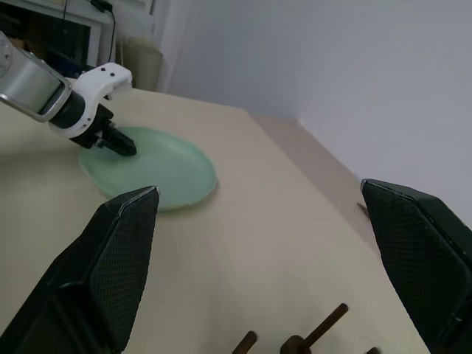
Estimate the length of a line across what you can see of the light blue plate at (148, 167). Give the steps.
Physical size ≈ 20.1 cm
Edges: (81, 150), (215, 185)
Apparent size = sqrt((215 - 81)^2 + (185 - 150)^2) = 138 px
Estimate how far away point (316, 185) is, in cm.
62.7
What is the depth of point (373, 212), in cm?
9.4
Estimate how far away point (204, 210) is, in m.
0.42
